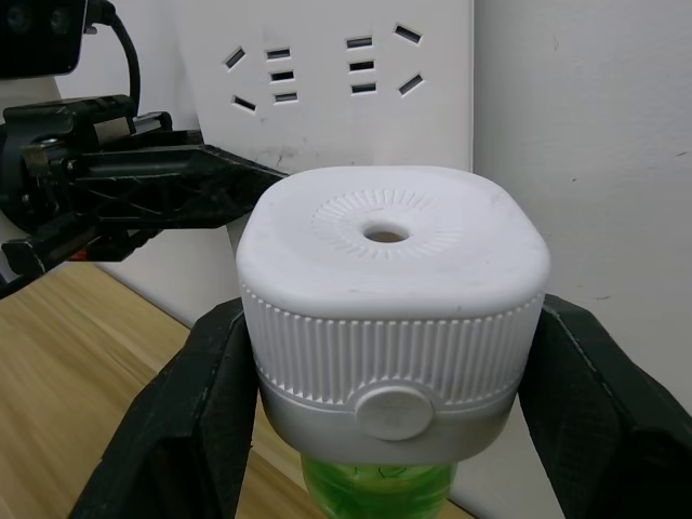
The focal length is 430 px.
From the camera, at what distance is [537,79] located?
5.89 inches

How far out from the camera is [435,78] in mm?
115

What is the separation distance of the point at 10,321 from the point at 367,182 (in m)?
0.555

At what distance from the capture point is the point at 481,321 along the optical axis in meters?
0.064

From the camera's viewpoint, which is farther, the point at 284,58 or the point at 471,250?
the point at 284,58

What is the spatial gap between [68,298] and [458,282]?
56.4 centimetres

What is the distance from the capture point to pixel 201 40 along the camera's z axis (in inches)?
4.69

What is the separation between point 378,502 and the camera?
0.094 meters

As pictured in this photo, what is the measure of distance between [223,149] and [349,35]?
0.051 meters

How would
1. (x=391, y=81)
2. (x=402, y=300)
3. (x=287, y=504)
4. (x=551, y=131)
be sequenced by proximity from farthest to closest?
(x=287, y=504), (x=551, y=131), (x=391, y=81), (x=402, y=300)

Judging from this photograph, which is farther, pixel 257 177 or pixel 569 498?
pixel 257 177

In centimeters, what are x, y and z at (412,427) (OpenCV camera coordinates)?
(1.1, 2.9, 7.1)

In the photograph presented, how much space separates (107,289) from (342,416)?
52.7 cm

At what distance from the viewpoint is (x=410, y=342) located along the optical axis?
0.064m

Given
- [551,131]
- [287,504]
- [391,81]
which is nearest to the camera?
[391,81]

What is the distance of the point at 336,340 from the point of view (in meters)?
0.064

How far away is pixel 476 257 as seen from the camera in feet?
0.233

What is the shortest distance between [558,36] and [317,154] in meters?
0.092

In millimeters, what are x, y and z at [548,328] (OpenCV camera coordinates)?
(38, 13, 78)

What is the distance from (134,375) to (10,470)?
0.109 metres

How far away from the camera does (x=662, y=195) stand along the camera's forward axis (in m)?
0.148

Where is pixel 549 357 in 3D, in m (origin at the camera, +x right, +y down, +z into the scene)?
(0.037, 0.018, 0.077)

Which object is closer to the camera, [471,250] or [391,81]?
[471,250]
